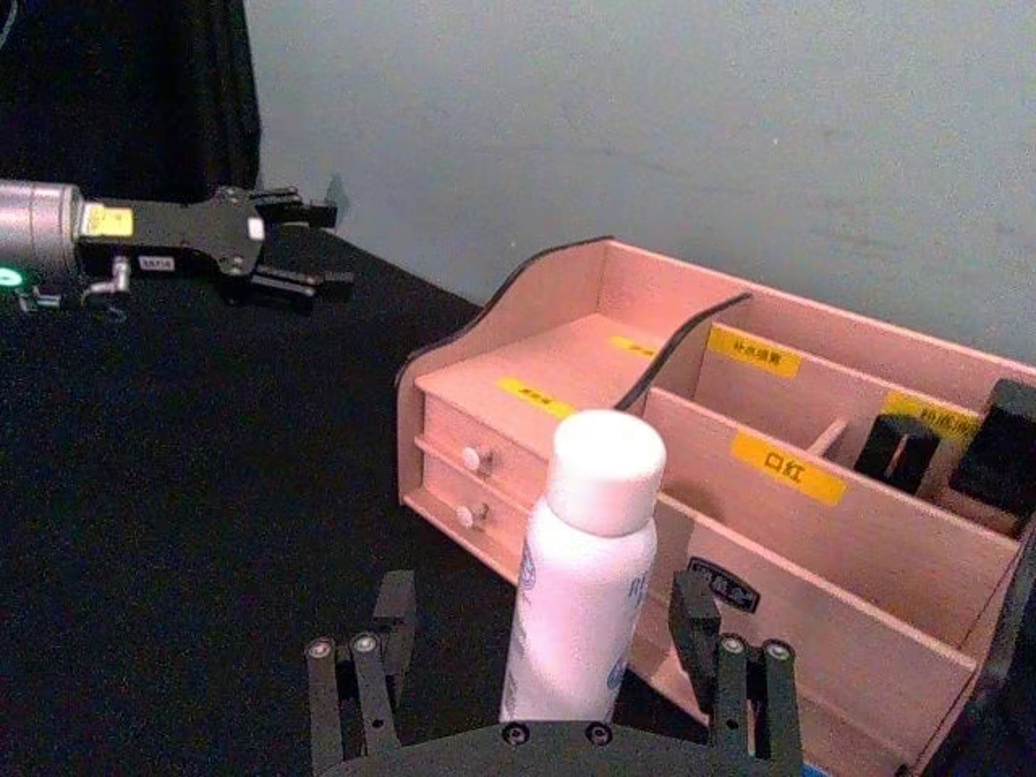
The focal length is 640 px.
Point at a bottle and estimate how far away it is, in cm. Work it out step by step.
Position in the image: (588, 554)
Endpoints: (523, 560), (648, 581)
Apparent span = sqrt((648 - 523)^2 + (581 - 560)^2) = 127 px
Real span: about 4.1 cm
Depth = focal length * real span / apparent span = 640 * 4.1 / 127 = 20.7 cm
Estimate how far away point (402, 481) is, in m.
0.374
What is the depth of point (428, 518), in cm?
37.0
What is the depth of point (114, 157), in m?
0.840
